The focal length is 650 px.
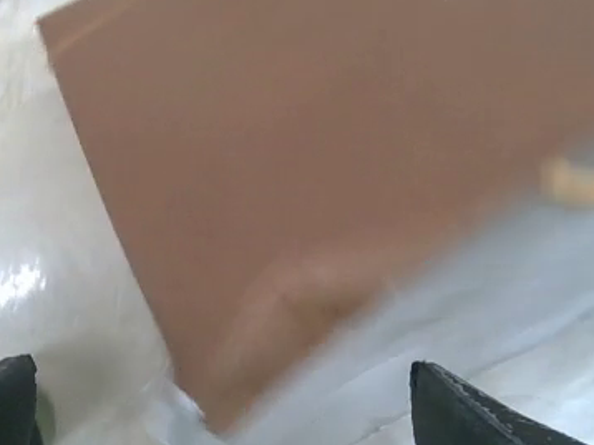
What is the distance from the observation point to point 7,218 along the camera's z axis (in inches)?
14.24

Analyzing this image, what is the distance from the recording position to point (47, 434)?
1.145ft

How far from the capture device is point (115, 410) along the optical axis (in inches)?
14.04

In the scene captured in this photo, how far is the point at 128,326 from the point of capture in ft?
1.195

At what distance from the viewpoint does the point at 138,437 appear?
0.357 meters

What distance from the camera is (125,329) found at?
0.364 meters

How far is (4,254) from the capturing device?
0.359 meters

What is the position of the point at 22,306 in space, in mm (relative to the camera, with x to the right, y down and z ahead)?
(-157, 48, 357)

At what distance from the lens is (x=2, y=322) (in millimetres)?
353

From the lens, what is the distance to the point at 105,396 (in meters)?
0.357
